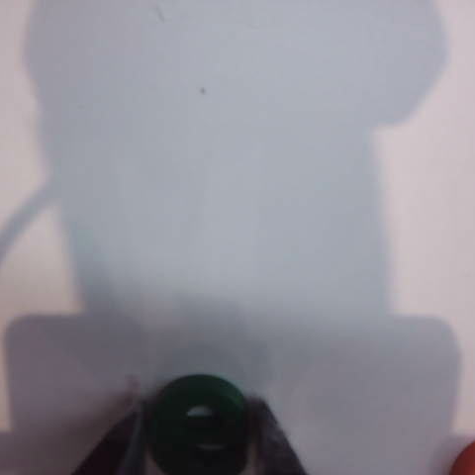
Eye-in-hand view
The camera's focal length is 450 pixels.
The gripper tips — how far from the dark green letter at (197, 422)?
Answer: roughly 0.2 centimeters
